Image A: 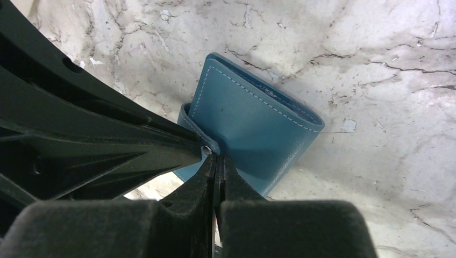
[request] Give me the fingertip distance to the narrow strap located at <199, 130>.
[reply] 2.2 centimetres.
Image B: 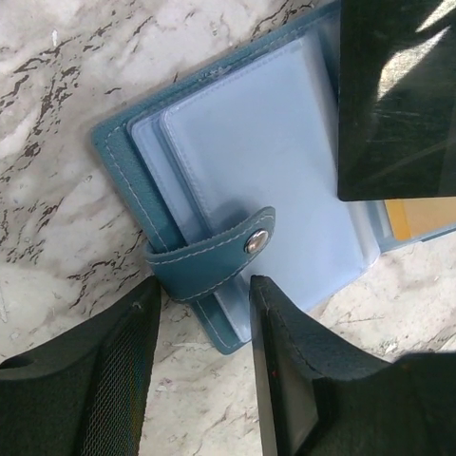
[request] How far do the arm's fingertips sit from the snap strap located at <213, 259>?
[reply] 2.1 centimetres.
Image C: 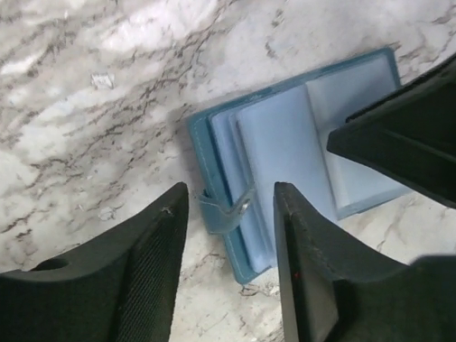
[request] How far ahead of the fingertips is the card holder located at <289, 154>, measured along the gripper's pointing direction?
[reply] 6.1 centimetres.
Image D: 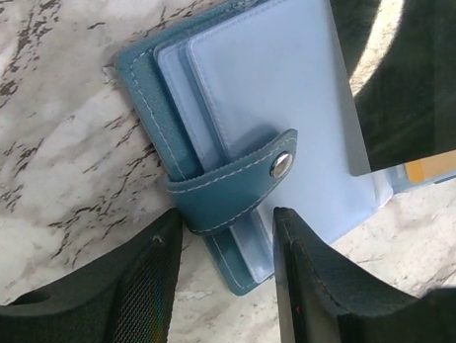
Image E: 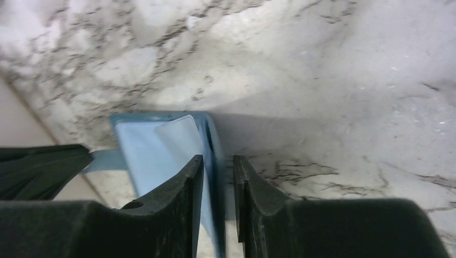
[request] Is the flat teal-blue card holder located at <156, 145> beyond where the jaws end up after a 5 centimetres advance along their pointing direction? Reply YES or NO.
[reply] NO.
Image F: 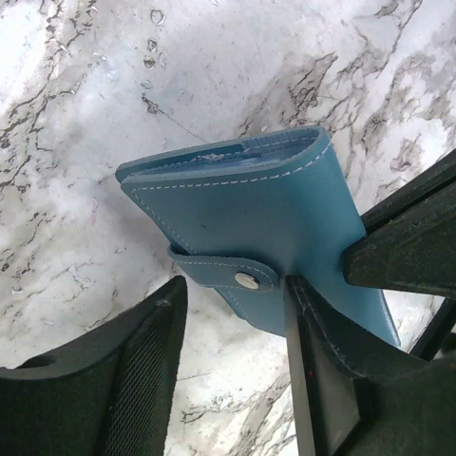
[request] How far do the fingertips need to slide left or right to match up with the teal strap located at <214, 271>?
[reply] 0.8 centimetres to the left.
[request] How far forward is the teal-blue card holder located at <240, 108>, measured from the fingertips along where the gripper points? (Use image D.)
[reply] 1.9 centimetres.
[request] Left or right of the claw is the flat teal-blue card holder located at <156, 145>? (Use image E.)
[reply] Left.
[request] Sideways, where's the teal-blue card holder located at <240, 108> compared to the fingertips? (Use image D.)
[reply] 0.5 centimetres to the right.
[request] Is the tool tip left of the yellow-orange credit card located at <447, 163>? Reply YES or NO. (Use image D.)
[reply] YES.
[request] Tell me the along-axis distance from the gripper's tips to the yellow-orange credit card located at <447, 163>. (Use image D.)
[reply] 2.7 centimetres.
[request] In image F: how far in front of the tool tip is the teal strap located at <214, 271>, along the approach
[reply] 0.6 centimetres.
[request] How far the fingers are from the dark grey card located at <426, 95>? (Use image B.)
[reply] 9.8 centimetres.
